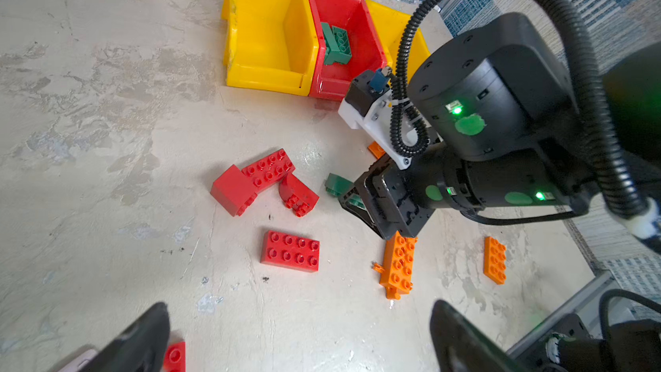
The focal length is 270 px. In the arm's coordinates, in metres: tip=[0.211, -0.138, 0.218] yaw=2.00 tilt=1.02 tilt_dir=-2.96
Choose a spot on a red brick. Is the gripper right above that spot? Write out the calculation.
Red brick: pixel (170, 371)
Going straight down, the gripper lands at: (217, 318)
Gap right in the picture ≈ -0.035 m
Gap up in the picture ≈ -0.035 m
Picture right, in the arm's axes = (cos(yaw), sin(yaw)) = (cos(2.00), sin(2.00)) = (-0.416, 0.909)
Picture up, in the arm's axes = (-sin(yaw), cos(yaw)) = (-0.909, -0.416)
Move = gap right * picture right + gap up * picture up = -0.035 * (-0.416, 0.909) + (-0.035) * (-0.909, -0.416) = (0.046, -0.017) m
New position = tip + move = (0.211, -0.138) + (0.046, -0.017) = (0.257, -0.155) m
Distance to move = sqrt(0.046^2 + (-0.017)^2) = 0.049 m
Lined up (within 0.02 m)? 0.049 >= 0.02, so no
